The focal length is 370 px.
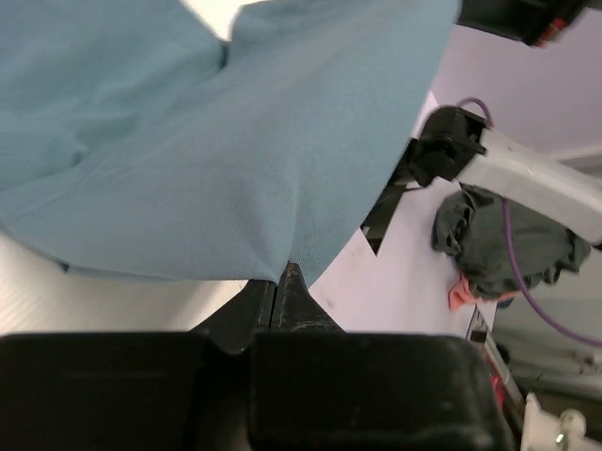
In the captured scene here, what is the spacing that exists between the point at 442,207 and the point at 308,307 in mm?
685

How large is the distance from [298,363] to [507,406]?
98.2cm

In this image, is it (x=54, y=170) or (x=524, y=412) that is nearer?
(x=54, y=170)

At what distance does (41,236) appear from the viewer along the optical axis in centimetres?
23.8

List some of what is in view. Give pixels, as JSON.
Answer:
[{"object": "teal t-shirt", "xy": [234, 142]}]

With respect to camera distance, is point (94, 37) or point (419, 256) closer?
point (94, 37)

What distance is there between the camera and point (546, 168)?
44.6 centimetres

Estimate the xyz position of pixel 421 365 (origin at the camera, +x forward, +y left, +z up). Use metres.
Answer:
(0.033, -0.011, -0.012)

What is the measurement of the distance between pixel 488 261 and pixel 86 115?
72.4cm

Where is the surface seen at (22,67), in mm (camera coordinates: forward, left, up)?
(249, 185, 110)

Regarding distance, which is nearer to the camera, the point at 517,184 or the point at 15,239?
the point at 15,239

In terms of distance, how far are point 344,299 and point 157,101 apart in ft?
1.036

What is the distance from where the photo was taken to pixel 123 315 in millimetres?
284

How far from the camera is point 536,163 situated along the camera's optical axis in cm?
44.6

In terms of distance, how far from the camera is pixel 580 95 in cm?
63.5

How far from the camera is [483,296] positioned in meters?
0.780

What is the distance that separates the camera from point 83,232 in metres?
0.230

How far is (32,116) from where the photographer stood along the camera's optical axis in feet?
0.826
